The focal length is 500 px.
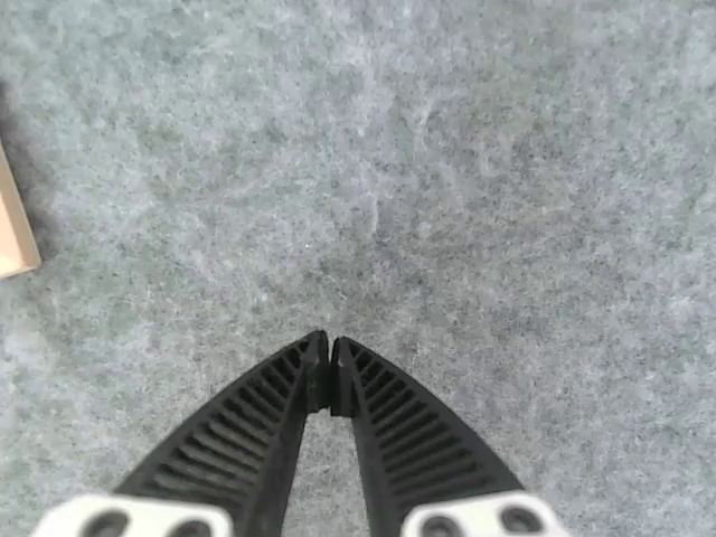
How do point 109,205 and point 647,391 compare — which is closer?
point 109,205

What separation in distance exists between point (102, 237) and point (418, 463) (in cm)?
10.9

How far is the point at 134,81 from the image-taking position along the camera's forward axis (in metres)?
0.142

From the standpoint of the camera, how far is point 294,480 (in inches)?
5.98

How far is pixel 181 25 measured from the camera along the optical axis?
143 mm

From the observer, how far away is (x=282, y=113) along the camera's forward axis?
5.78 inches

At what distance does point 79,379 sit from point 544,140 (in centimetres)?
15.4

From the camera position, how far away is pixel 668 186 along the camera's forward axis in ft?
0.528

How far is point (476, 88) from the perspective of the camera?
5.99 inches

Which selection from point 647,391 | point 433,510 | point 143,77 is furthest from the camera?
point 647,391

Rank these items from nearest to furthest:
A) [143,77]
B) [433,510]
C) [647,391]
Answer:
[433,510] < [143,77] < [647,391]

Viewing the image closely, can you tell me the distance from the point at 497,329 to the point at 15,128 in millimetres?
151

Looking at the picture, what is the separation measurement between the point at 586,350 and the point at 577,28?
10.0 centimetres

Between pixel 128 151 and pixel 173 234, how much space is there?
0.086ft

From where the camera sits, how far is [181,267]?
0.146m

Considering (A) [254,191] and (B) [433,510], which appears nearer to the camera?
(B) [433,510]

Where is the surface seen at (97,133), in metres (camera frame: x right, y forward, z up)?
(-0.076, 0.142, 0.038)

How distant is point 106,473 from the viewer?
14.7 cm

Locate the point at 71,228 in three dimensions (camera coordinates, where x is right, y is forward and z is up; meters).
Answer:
(-0.084, 0.143, 0.011)

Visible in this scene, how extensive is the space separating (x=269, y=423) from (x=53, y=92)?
0.369 feet

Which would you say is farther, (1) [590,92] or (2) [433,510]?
(1) [590,92]

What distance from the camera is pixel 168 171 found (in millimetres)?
144

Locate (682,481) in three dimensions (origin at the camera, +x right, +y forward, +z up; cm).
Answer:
(10.3, 16.6, -7.0)
